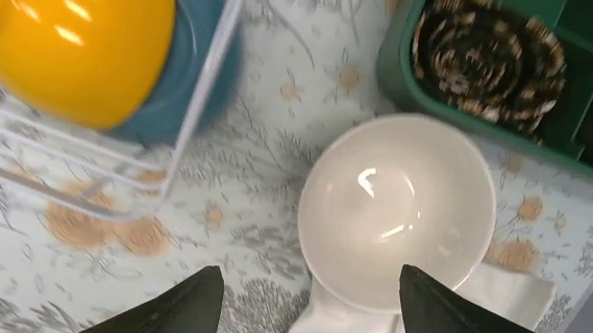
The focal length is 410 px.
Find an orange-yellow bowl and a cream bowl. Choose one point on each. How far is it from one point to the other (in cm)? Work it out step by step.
Orange-yellow bowl: at (76, 37), depth ≈ 17.4 cm
Cream bowl: at (398, 194), depth ≈ 29.5 cm
Gap across the image ≈ 17.3 cm
Depth gap = 29.5 − 17.4 = 12.1 cm
Straight-line distance = √(gap across the image² + depth gap²) = √(17.3² + 12.1²) = 21.1 cm
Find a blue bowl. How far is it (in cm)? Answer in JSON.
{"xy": [154, 124], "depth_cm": 21.9}
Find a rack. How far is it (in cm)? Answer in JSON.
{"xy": [141, 175], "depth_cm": 27.2}
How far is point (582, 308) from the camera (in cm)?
34.2
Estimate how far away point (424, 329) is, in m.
0.117
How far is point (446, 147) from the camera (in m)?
0.240
